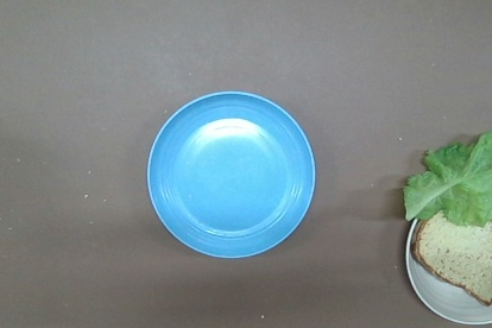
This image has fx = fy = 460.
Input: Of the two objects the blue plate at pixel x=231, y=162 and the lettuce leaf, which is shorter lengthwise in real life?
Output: the lettuce leaf
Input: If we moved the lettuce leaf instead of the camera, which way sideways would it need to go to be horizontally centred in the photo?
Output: left
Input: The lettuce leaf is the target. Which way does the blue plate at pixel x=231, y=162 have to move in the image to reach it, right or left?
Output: right
